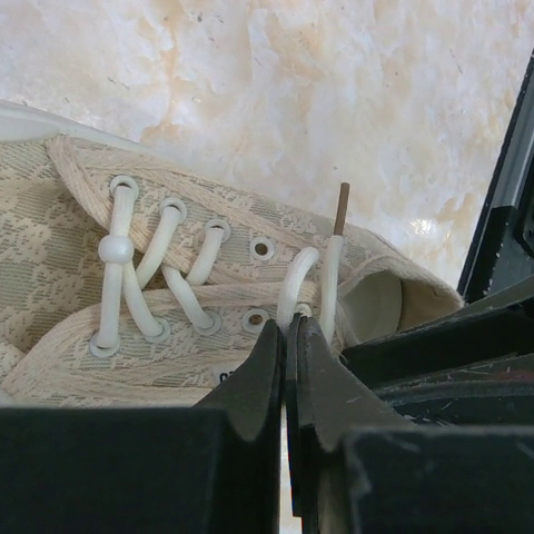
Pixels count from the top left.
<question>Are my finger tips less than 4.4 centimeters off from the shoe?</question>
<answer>No.</answer>
